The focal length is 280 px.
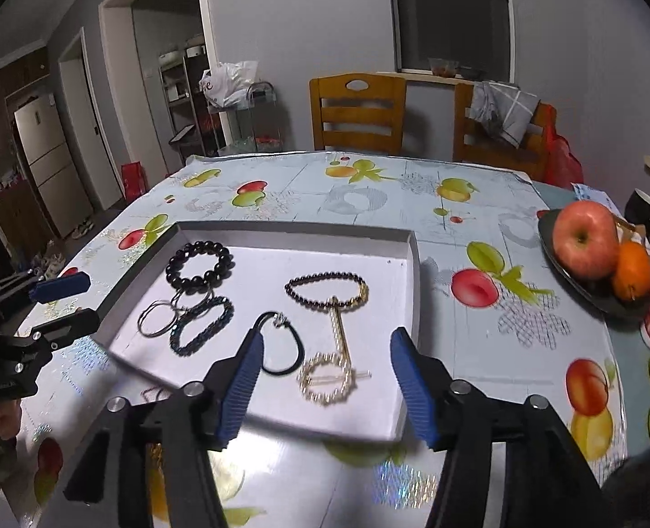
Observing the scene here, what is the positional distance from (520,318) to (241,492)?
268 mm

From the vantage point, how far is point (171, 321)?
9.41 inches

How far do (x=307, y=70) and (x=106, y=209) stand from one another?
2974 millimetres

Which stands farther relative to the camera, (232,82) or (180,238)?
(232,82)

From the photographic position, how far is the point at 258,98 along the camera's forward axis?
1040mm

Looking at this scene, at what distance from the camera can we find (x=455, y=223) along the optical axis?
1.077 ft

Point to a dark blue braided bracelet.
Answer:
(201,326)

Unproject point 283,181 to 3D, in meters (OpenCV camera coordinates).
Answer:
(-0.072, -0.143, 0.464)

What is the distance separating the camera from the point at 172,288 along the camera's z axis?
0.916 feet

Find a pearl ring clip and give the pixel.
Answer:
(327, 379)

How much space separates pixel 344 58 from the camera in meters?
0.966

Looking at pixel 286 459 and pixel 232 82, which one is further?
pixel 232 82

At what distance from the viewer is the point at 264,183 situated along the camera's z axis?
463mm

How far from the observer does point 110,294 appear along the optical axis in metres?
0.233

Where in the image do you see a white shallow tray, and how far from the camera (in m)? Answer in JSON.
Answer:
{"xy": [411, 260], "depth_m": 0.241}

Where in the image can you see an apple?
[585,238]

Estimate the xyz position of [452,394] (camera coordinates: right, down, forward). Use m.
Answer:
(0.039, 0.039, 0.071)

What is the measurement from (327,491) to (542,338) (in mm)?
217

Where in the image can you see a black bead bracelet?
(199,265)

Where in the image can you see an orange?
[633, 268]

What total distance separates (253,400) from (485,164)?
3.701ft

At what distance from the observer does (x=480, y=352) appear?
0.192m

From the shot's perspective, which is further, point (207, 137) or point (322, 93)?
point (207, 137)
